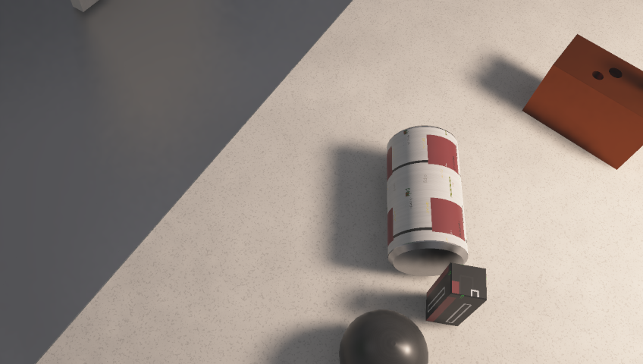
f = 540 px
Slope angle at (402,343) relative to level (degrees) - 10 degrees
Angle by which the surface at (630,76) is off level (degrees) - 0 degrees
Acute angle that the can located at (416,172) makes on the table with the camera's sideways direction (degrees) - 87 degrees
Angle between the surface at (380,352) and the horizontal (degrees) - 21 degrees
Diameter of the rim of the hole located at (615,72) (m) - 0.014 metres
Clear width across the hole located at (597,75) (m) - 0.012 metres
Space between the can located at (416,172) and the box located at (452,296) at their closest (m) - 0.013 metres
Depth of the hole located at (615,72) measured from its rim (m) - 0.006 metres
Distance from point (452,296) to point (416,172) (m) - 0.111 metres
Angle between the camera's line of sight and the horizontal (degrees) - 58 degrees
